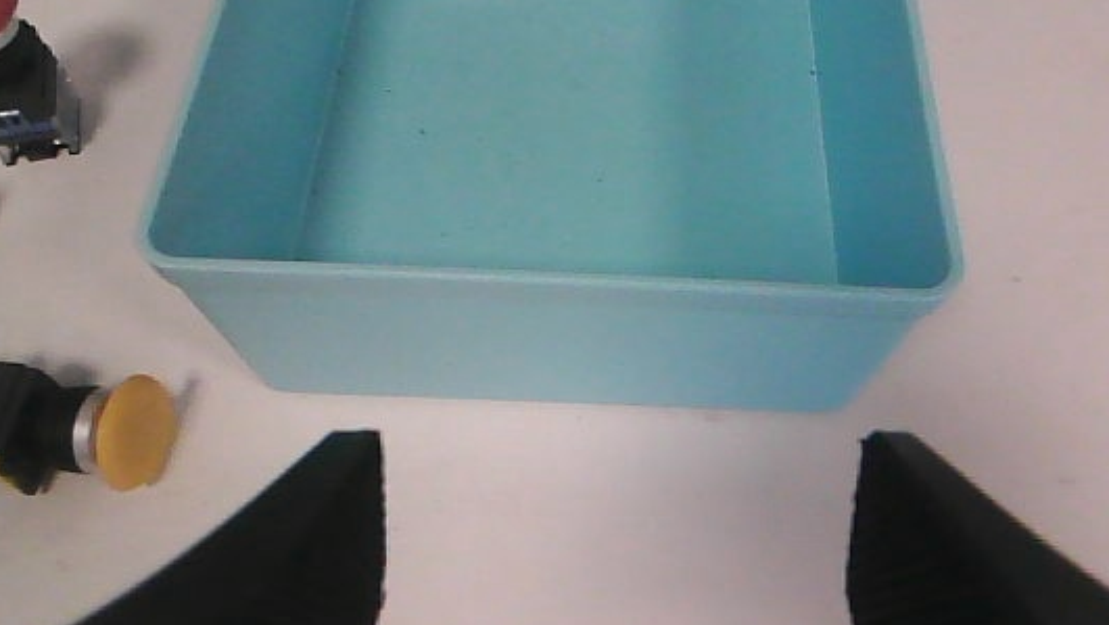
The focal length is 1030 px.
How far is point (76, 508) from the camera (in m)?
0.35
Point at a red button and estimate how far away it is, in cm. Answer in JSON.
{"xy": [11, 53], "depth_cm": 39.4}
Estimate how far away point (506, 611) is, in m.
0.34
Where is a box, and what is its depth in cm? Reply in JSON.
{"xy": [562, 335], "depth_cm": 32.5}
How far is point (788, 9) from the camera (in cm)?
48.4
